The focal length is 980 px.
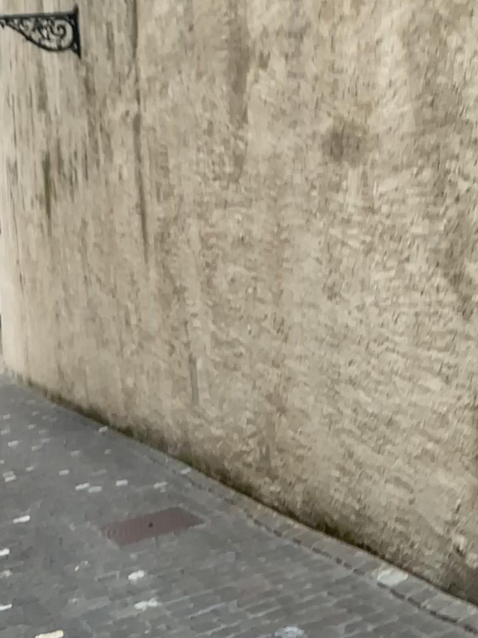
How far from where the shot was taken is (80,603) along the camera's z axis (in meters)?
4.10

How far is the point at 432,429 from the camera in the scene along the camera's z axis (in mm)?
3530

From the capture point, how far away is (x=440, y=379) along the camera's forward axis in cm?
343

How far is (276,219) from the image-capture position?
181 inches

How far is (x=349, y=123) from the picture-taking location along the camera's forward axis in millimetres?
3825

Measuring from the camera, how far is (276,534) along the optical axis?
479cm

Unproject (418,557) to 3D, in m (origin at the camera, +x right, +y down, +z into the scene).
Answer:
(0.65, 0.86, 3.70)

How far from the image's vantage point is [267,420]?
199 inches

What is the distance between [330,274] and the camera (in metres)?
4.14

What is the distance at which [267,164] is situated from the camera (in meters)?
4.63

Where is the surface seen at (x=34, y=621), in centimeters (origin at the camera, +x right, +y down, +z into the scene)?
(-81, 119, 398)
